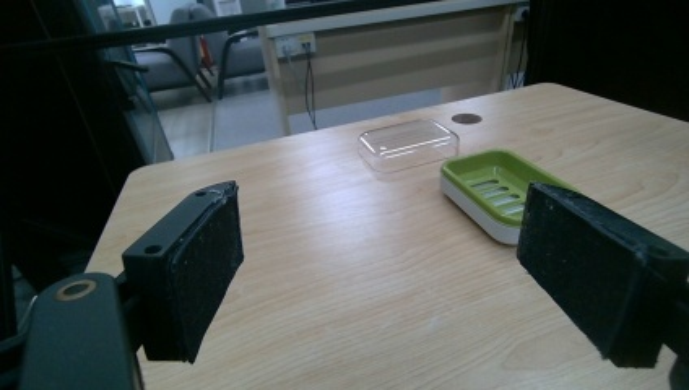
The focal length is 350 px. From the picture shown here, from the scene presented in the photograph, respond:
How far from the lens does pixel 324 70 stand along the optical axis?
1460 millimetres

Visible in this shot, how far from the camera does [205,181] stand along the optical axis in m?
0.501

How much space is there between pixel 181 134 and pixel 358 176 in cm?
214.1

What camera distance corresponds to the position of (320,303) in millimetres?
296

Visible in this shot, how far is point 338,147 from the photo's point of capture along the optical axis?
547 millimetres

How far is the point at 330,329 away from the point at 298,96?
1.346 m

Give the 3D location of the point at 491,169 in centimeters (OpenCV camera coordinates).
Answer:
(17.5, -3.0, 42.0)

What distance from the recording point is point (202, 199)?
0.298 feet

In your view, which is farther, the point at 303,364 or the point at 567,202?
the point at 303,364

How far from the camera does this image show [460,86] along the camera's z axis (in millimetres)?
1609

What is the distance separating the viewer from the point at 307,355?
0.257 metres

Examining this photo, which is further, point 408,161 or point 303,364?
point 408,161

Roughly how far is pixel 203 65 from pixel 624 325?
329.7 cm

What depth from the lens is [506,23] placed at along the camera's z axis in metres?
1.477

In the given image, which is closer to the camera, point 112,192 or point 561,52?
point 561,52

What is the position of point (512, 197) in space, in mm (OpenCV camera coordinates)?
(182, 2, 382)

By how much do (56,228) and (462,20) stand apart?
5.665 feet
